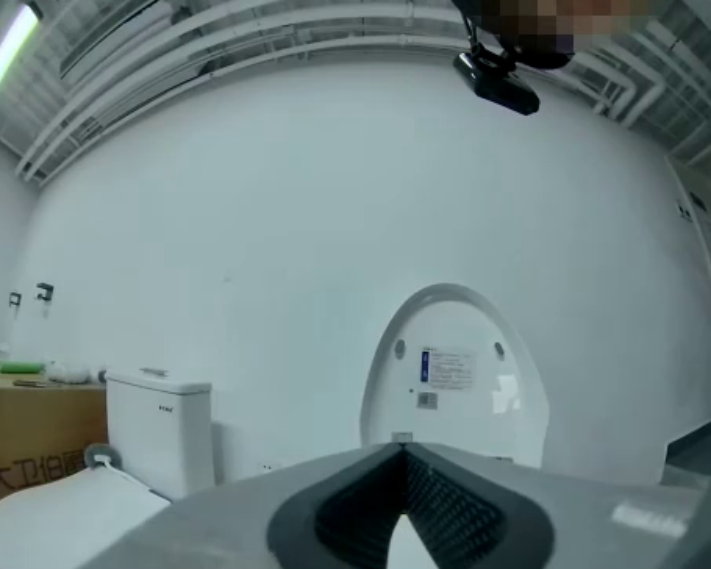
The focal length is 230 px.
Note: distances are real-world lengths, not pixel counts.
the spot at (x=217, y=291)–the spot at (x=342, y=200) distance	520 millimetres
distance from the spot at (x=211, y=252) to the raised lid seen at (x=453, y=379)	898 millimetres
